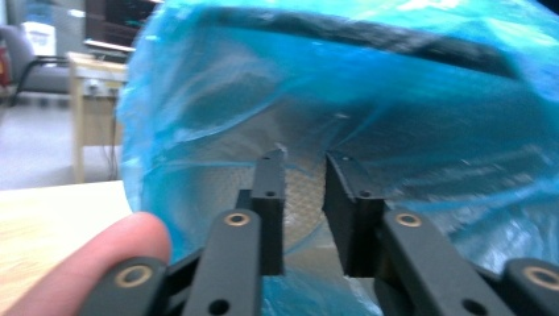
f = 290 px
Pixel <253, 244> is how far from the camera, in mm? 62 mm
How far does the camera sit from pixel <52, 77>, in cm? 277.0 cm
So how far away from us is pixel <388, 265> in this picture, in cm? 7.1 cm
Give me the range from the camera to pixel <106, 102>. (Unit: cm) 140.0 cm
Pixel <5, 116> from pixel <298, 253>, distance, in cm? 328.8 cm
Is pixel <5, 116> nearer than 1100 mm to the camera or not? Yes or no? no
